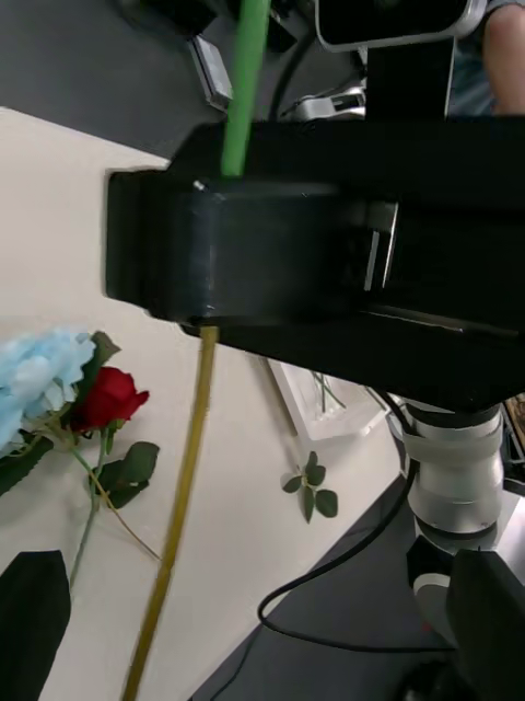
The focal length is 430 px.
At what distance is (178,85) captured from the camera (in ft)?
7.695

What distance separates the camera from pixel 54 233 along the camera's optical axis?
52.9cm

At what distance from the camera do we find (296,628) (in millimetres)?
1694

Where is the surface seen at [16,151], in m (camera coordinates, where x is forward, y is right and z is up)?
(0.527, -0.302, 0.247)

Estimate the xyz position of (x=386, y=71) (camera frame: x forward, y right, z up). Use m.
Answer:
(0.140, 0.042, 0.092)

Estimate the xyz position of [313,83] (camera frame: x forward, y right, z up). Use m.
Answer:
(3.832, 0.478, 2.406)

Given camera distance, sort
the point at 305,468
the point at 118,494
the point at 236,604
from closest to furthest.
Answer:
the point at 118,494, the point at 236,604, the point at 305,468

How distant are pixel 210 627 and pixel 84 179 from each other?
608 mm

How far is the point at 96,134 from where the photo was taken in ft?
5.749

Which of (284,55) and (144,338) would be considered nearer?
(144,338)

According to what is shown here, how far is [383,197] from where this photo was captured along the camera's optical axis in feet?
0.321

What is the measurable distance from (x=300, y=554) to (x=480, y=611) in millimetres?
642

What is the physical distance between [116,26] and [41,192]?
2137 millimetres

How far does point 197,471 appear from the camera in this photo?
575 millimetres

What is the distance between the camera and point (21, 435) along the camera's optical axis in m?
0.368

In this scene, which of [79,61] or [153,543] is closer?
[153,543]

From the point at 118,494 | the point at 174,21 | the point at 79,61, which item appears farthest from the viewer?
the point at 174,21

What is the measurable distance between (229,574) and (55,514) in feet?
0.816

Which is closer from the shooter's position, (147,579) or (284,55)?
(147,579)

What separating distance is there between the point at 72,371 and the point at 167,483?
224 mm

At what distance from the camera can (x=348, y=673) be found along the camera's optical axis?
1.826 m

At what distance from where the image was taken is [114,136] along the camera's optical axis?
1.826 metres

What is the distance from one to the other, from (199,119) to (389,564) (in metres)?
2.698
